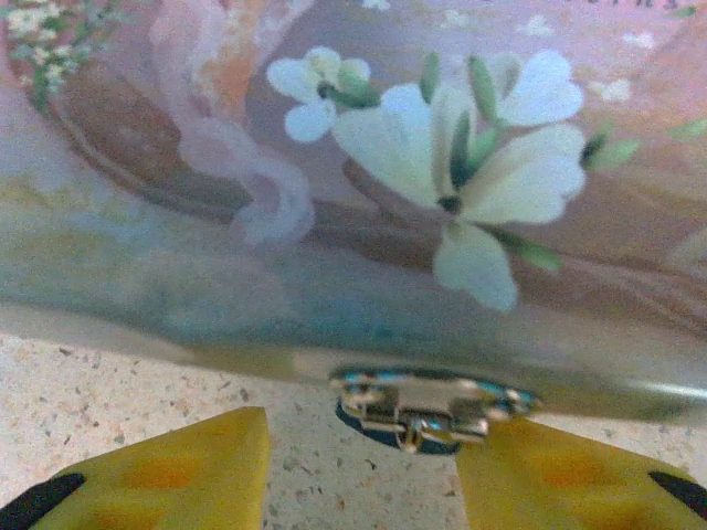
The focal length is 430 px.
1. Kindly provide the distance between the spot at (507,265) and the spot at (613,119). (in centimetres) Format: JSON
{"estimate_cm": 2.3}
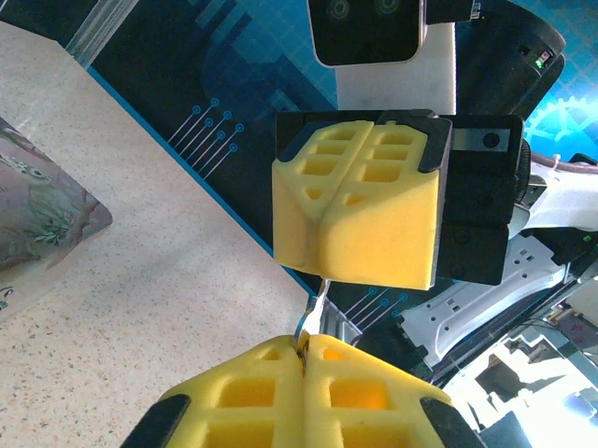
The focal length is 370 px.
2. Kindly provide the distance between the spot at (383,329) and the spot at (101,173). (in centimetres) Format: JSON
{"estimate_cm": 43.0}
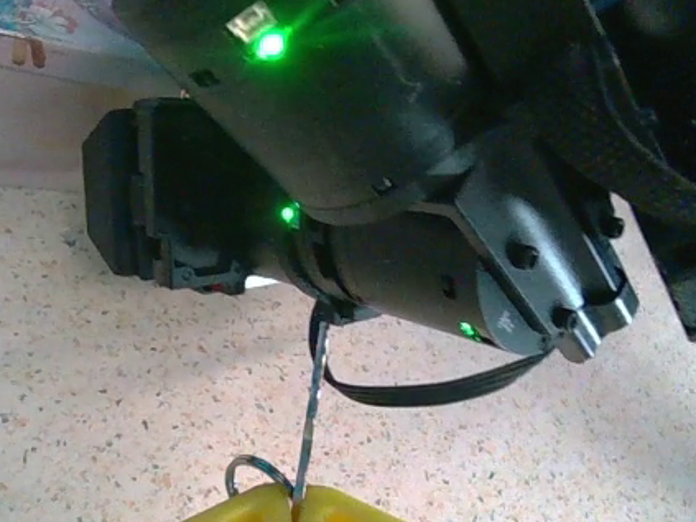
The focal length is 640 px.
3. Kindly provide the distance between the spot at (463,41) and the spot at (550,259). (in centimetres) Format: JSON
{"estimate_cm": 5.5}
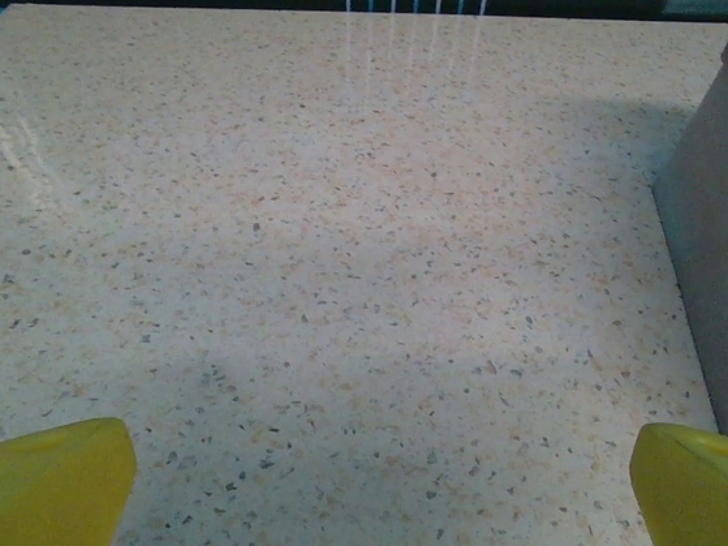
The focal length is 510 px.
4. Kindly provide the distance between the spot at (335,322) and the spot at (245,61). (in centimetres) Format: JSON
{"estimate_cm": 22.3}
